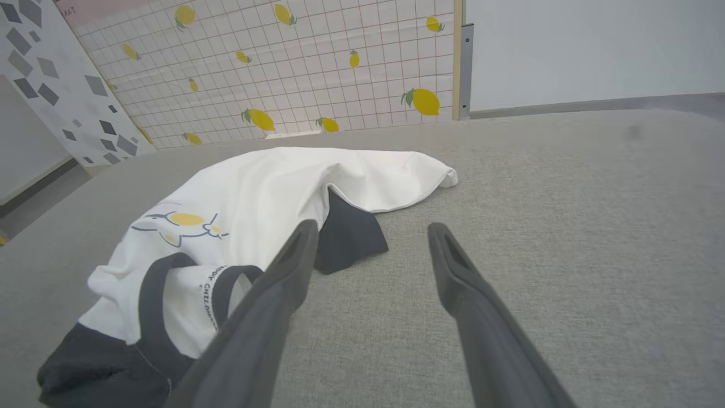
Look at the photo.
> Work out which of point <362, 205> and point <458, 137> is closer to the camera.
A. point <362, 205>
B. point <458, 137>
A
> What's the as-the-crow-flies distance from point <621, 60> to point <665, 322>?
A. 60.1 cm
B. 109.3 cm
B
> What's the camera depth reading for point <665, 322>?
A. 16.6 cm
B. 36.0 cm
A
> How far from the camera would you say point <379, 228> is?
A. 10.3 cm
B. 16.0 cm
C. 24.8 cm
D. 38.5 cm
C
